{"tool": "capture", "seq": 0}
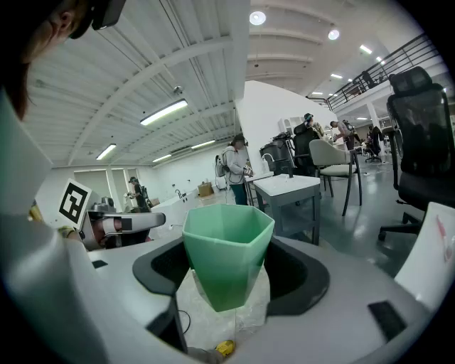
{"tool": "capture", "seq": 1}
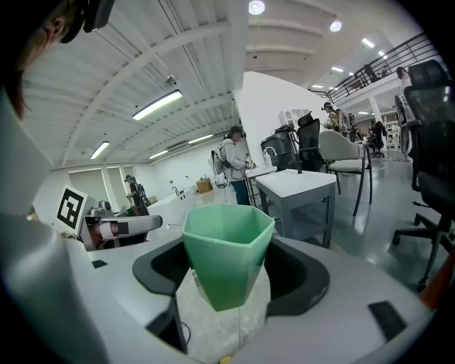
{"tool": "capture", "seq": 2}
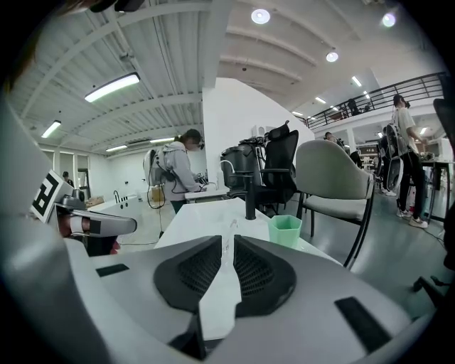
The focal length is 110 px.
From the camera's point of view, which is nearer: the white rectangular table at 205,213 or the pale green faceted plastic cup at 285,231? The pale green faceted plastic cup
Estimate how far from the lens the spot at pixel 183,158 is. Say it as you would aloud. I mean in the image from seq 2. One hundred four centimetres
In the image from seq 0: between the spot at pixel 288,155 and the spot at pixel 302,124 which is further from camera The spot at pixel 288,155
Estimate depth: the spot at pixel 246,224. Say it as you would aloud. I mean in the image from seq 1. Eleven centimetres
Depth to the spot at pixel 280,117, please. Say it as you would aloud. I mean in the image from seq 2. Two hundred ninety-seven centimetres
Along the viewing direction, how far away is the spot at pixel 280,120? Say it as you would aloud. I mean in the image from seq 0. Two hundred eighty-eight centimetres
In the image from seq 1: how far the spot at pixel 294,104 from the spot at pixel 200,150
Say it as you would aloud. Four hundred fifty centimetres
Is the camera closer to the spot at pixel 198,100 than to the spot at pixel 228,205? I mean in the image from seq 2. No
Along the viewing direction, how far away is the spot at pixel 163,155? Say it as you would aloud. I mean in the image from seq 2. One hundred two centimetres
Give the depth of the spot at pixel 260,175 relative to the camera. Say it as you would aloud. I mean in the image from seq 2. One hundred fifty centimetres
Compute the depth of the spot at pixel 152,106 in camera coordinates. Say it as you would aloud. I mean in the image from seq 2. One hundred eighty-nine centimetres
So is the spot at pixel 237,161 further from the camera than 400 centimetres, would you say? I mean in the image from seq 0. No
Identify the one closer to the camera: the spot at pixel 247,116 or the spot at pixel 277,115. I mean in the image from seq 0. The spot at pixel 247,116
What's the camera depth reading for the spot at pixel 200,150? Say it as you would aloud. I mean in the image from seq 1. Five hundred thirty-two centimetres
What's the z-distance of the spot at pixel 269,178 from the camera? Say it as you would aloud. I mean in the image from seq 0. One hundred twenty-nine centimetres
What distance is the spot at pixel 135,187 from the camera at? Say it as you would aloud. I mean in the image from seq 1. Two hundred fifty-six centimetres
